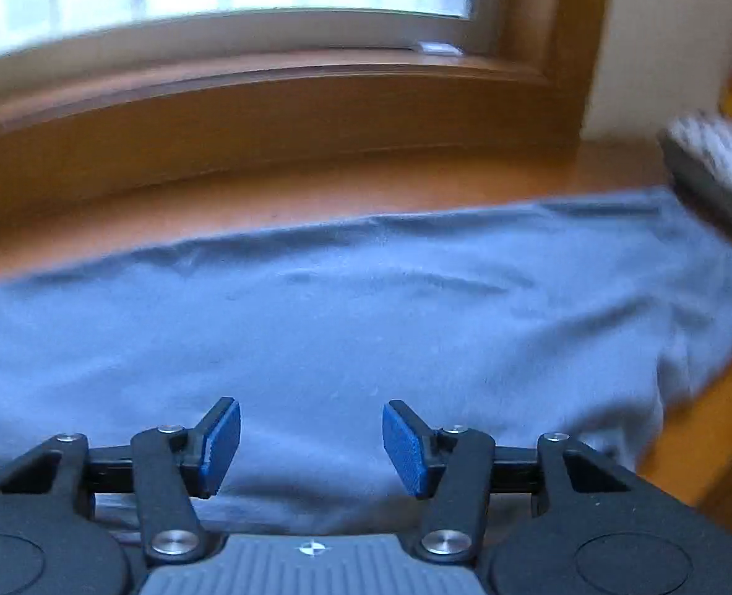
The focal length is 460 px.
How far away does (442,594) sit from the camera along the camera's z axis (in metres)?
0.046

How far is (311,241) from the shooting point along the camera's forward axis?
12.04 inches

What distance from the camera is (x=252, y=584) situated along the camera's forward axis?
46 millimetres

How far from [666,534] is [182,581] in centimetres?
6.7

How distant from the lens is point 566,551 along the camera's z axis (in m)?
0.051

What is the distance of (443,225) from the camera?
0.338m

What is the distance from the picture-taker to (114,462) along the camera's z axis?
0.075 m

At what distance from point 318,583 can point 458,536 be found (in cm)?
2.1

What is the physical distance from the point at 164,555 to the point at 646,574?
0.205 feet

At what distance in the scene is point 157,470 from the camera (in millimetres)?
71

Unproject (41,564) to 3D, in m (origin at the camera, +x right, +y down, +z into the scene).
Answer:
(-0.040, 0.034, 0.040)

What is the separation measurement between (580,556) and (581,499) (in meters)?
0.014

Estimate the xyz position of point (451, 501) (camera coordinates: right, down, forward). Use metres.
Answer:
(0.014, 0.031, 0.067)

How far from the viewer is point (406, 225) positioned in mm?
331

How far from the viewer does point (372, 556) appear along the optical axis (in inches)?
2.10

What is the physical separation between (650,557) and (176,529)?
2.58 inches

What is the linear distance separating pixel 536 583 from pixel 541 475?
0.110 ft

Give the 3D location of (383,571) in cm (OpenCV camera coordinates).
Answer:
(0.3, 3.3, 5.0)
